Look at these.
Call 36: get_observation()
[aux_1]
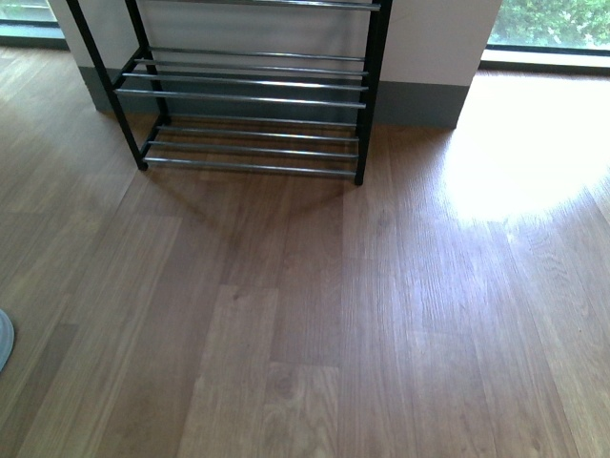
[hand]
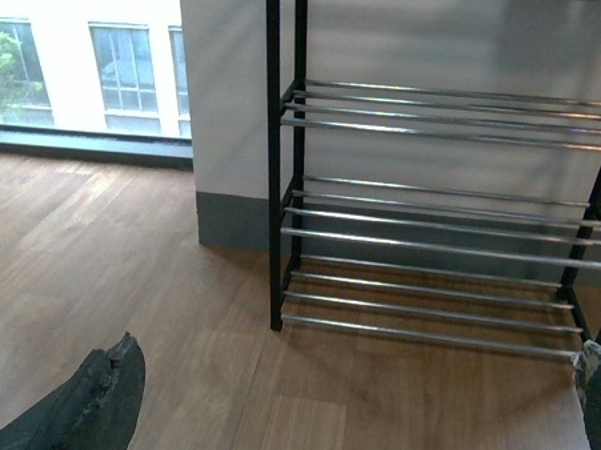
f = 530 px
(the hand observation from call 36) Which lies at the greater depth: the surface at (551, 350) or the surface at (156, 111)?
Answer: surface at (156, 111)
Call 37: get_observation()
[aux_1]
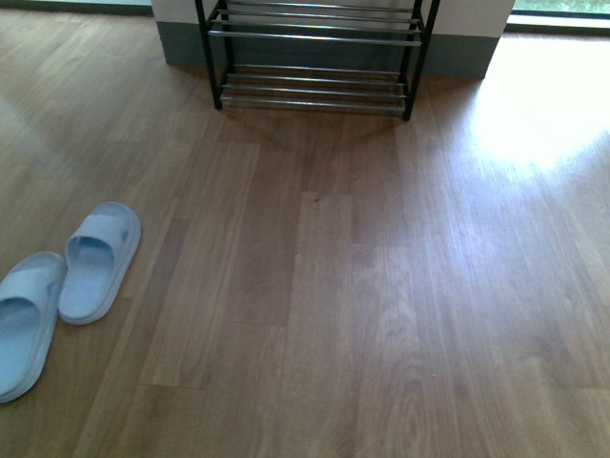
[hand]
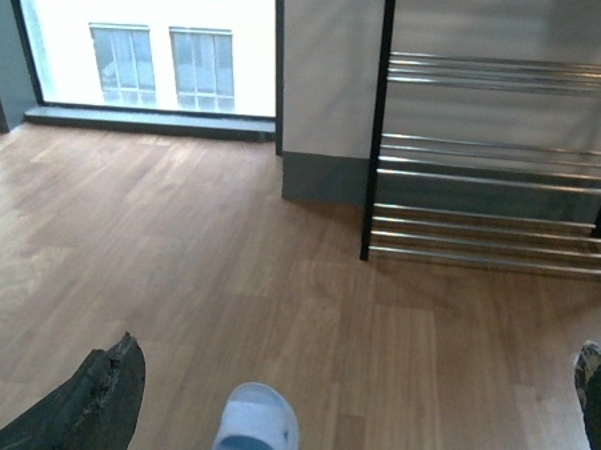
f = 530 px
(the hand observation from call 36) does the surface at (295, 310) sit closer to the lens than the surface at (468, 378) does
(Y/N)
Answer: N
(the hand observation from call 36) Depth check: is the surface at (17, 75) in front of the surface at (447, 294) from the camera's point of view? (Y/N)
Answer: N
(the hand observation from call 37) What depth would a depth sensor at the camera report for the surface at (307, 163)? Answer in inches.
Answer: 47
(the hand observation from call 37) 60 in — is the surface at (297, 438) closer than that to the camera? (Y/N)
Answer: Y
